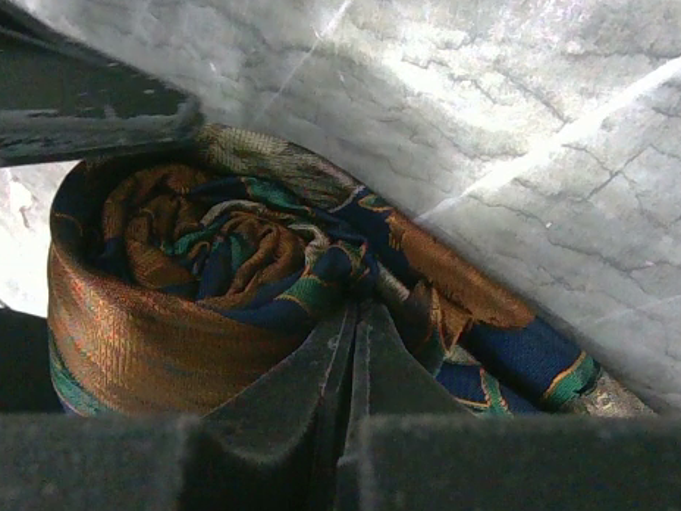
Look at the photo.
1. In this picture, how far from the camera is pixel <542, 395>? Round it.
about 13 centimeters
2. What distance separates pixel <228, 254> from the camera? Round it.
about 12 centimeters
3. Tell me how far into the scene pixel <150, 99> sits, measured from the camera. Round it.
about 11 centimeters
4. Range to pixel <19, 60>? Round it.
about 11 centimeters
